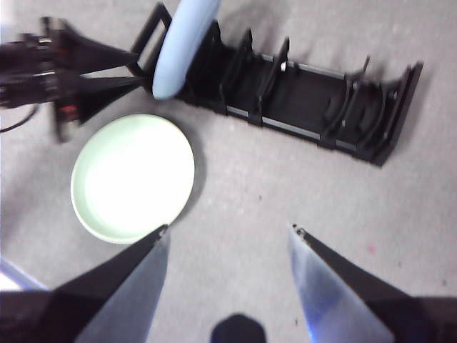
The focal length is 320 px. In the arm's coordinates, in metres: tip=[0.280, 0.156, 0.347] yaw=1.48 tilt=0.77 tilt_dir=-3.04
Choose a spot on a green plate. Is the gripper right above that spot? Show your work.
Green plate: at (132, 176)
Where the gripper would land: (276, 284)
Error right in the image ≈ -0.224 m
Error up in the image ≈ 0.162 m
Image right, in the arm's axes = (cos(yaw), sin(yaw)) = (cos(1.48), sin(1.48)) = (0.091, 0.996)
Image up, in the arm's axes = (-sin(yaw), cos(yaw)) = (-0.996, 0.091)
Move = error right × image right + error up × image up = -0.224 × (0.091, 0.996) + 0.162 × (-0.996, 0.091) = (-0.182, -0.208) m
New position = tip + move = (0.280, 0.156) + (-0.182, -0.208) = (0.098, -0.052) m
Length of the move = √((-0.182)² + (-0.208)²) = 0.276 m
Lined up (within 0.02 m)? 0.276 ≥ 0.02, so no
